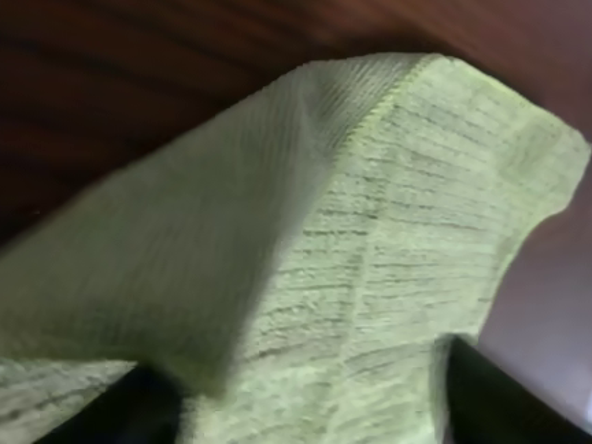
### Should the hand be moved left or right to match up with the cloth seen at (385, 225)?
right

### Tell me how much farther the gripper must advance to line up with the cloth seen at (385, 225). Measure in centimetres. Digits only.
9.7

